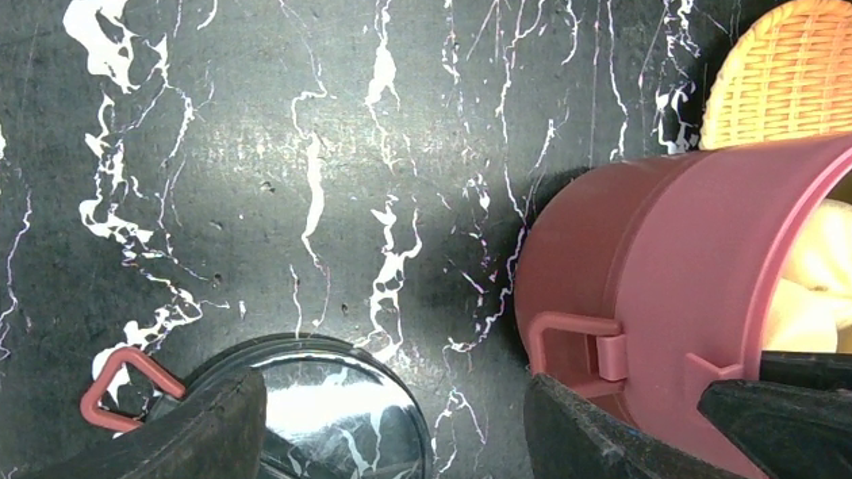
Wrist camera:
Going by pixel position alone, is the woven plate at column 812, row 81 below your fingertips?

no

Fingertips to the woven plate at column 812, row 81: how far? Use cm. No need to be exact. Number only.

38

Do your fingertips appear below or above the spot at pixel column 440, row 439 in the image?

above

